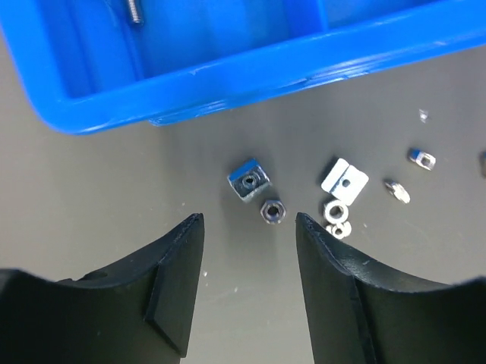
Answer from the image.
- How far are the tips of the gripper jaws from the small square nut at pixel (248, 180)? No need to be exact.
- 26mm
